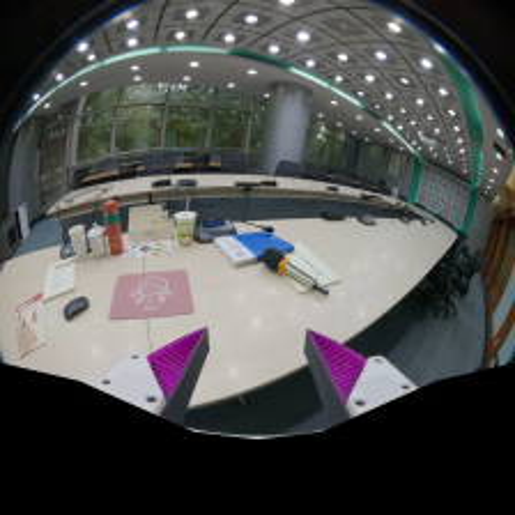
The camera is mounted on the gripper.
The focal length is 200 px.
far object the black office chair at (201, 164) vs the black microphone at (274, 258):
the black office chair
